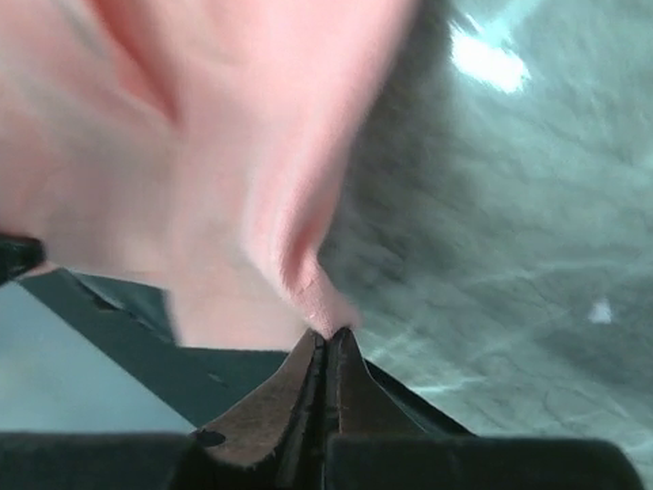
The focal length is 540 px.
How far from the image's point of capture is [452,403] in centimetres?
19.7

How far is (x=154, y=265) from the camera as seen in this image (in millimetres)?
242

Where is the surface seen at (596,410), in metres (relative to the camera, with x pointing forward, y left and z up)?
(0.164, -0.087, -0.053)

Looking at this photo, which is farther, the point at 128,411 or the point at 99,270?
the point at 128,411

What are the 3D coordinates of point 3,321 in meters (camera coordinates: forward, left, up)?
(0.402, 0.241, -0.057)

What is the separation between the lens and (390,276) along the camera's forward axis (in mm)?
189

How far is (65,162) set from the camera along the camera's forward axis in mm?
240

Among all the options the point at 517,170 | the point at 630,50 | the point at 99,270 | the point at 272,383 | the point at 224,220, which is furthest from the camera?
the point at 99,270

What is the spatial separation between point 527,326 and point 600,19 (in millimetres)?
89

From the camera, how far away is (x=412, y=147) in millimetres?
164

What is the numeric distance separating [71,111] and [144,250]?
6.4cm

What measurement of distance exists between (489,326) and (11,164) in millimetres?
217

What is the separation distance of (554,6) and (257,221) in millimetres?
111

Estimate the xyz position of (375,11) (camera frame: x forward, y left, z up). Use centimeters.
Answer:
(14.6, -1.3, 6.3)

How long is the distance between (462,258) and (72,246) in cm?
18.2

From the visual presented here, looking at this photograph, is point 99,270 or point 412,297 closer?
point 412,297

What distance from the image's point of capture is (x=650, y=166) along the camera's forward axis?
0.13 metres

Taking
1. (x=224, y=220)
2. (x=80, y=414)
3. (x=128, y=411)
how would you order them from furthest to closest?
(x=80, y=414) > (x=128, y=411) > (x=224, y=220)

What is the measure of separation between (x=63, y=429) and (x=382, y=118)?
38.9cm

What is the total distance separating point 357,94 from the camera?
0.16 meters

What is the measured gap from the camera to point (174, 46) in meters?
0.19

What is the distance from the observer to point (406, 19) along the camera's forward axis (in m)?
0.15

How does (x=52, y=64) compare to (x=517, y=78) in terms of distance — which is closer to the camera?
(x=517, y=78)
